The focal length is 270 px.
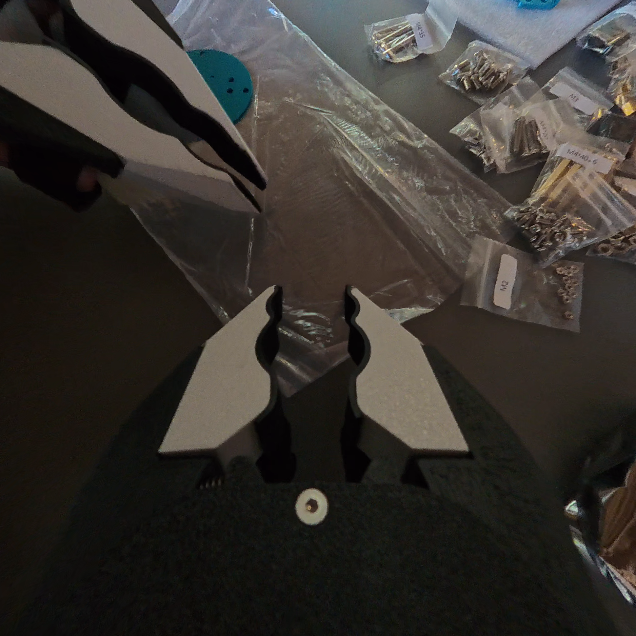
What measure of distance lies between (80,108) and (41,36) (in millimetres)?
45

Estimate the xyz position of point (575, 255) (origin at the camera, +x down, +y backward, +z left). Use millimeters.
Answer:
(-35, -154, -144)

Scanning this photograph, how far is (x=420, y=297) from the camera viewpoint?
15.1cm

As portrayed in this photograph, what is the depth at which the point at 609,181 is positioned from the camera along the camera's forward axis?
0.16m

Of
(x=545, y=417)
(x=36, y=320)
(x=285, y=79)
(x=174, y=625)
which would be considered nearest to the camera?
(x=174, y=625)

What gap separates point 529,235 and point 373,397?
147 mm

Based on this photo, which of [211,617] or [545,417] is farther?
[545,417]

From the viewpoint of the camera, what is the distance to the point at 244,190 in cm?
14.3

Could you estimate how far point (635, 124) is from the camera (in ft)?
0.55

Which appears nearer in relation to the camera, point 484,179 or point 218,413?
point 218,413

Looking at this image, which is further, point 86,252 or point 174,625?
point 86,252

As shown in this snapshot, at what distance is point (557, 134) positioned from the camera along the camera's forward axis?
0.17 metres

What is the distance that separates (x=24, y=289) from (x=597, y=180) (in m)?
0.34

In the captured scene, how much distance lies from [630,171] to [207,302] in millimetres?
260

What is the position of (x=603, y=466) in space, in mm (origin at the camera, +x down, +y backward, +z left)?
(61, -113, -118)

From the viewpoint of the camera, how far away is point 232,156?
146 mm

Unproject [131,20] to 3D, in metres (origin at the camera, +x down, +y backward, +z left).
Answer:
(-0.122, -0.112, 0.077)

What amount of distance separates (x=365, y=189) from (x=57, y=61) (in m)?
0.14

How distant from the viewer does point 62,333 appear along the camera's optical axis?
156 millimetres

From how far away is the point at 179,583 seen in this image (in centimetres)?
4.1

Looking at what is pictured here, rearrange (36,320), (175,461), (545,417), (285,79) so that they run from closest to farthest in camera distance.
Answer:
(175,461) < (545,417) < (36,320) < (285,79)

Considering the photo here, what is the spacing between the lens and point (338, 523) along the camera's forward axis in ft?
0.15

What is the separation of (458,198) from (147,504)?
0.20m
